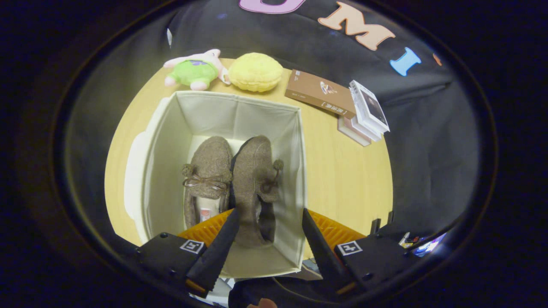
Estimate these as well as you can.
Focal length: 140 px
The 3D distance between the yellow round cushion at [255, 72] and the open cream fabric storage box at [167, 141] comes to 11.9 inches.
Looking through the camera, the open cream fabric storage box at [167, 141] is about 6.3 inches away.
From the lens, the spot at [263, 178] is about 8.2 inches away.
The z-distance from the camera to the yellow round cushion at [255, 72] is 12.1 inches.
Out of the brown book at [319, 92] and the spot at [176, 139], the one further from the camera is the brown book at [319, 92].
